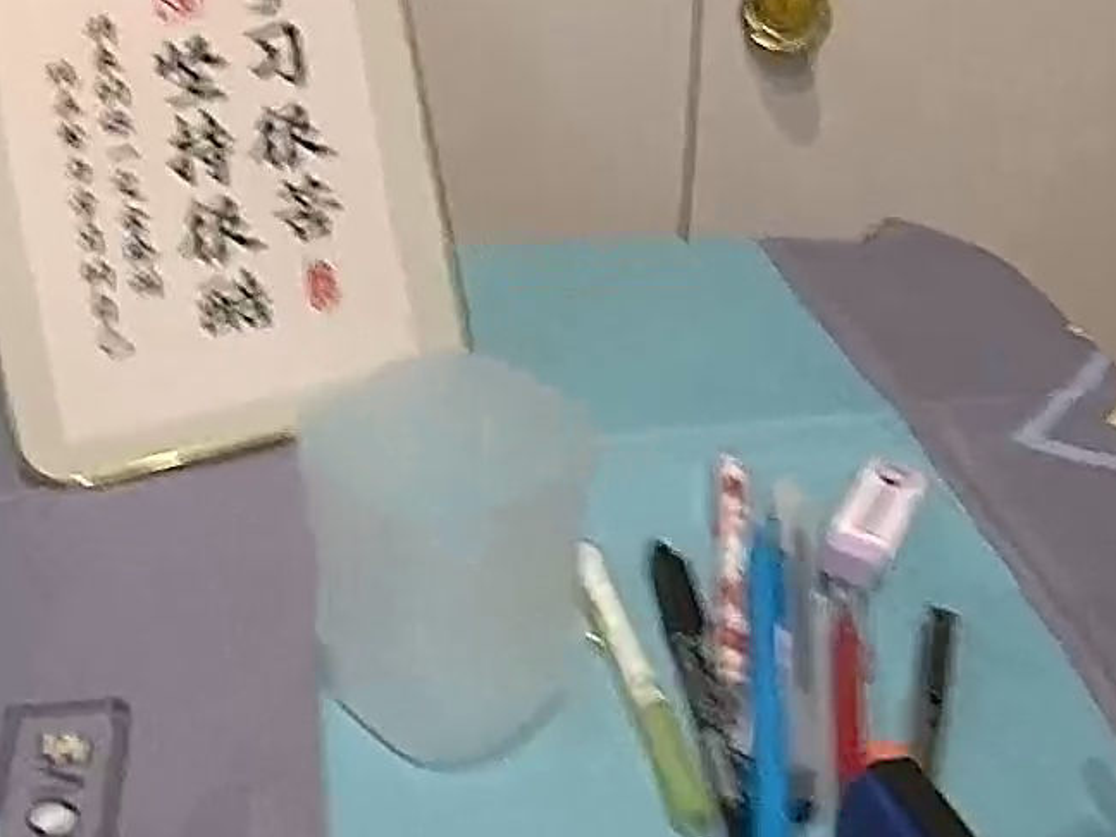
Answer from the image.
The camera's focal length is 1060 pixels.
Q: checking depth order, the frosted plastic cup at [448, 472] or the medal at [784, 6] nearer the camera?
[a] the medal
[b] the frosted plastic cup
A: b
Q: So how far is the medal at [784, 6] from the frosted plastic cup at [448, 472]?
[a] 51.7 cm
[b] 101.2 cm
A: a
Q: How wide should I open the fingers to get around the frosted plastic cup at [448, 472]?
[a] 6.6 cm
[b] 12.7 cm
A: a
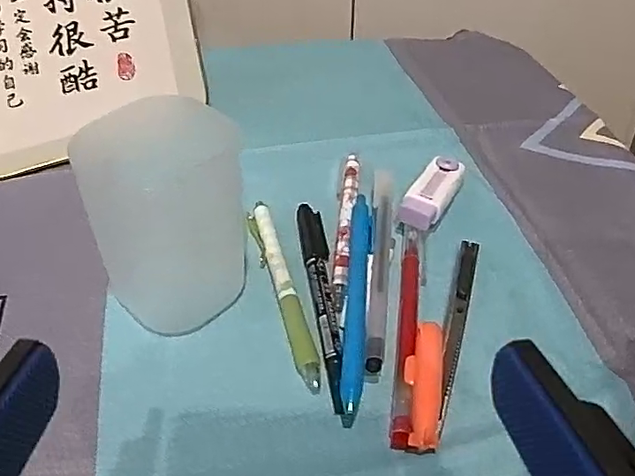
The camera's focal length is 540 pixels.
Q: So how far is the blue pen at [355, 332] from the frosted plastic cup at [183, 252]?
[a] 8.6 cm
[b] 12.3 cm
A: a
